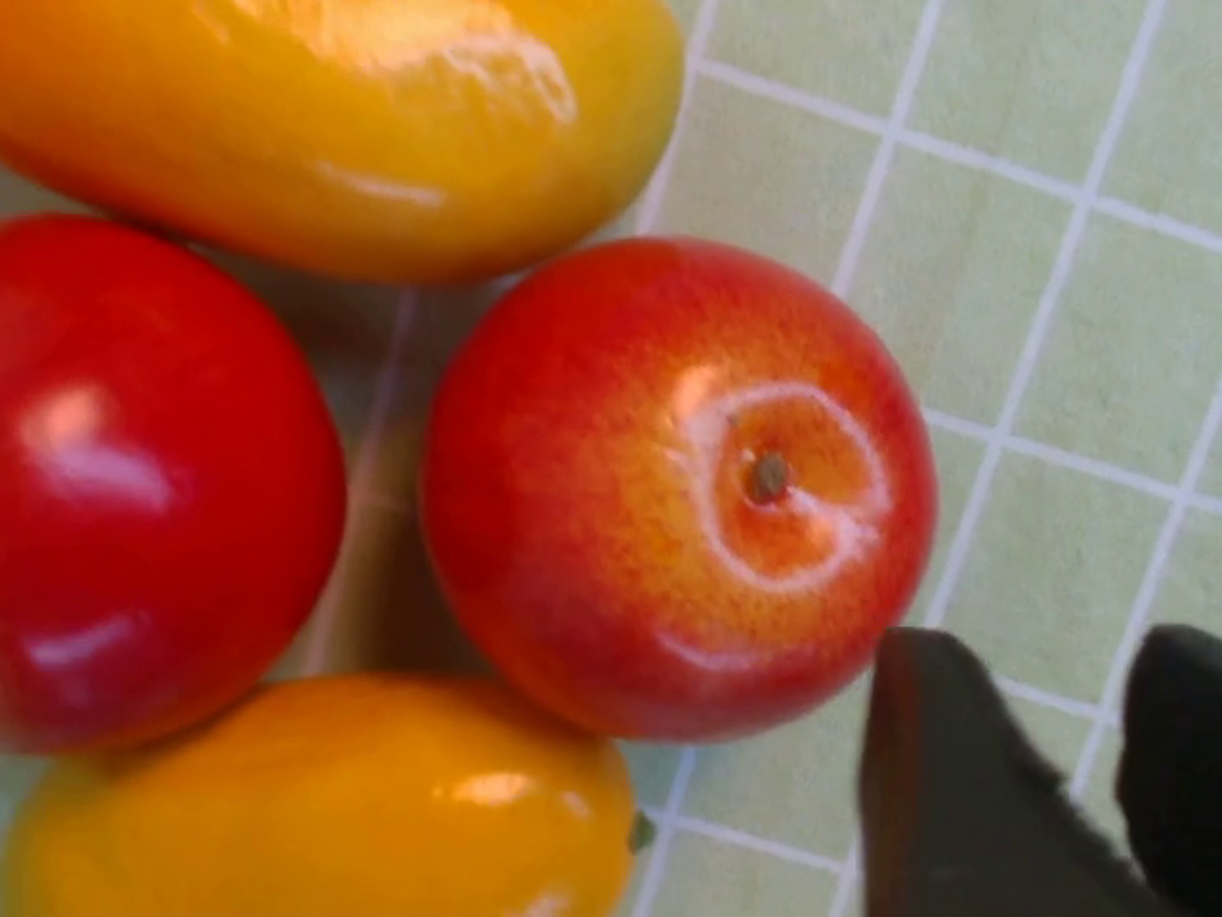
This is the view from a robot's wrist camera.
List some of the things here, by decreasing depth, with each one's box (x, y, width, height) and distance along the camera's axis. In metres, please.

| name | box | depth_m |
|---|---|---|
| yellow orange mango | [0, 674, 642, 243] | 0.186 |
| yellow orange mango | [0, 0, 684, 283] | 0.165 |
| shiny red tomato | [0, 216, 346, 537] | 0.161 |
| shiny red tomato | [420, 239, 518, 502] | 0.160 |

